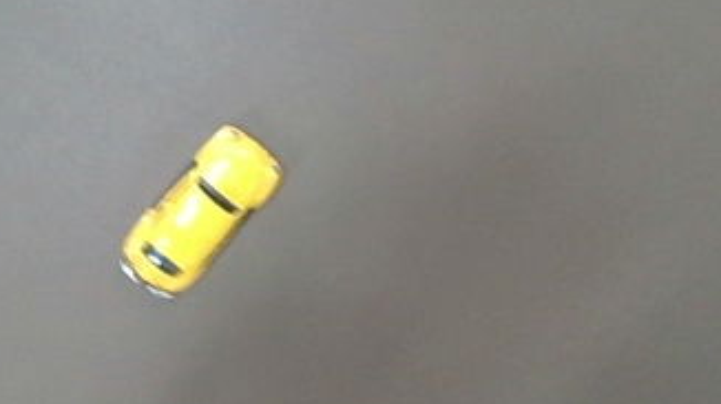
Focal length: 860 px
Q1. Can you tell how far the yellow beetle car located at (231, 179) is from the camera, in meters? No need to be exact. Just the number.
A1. 0.49

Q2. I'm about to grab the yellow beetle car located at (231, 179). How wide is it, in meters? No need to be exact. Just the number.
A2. 0.04

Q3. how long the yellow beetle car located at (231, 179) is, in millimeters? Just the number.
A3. 107

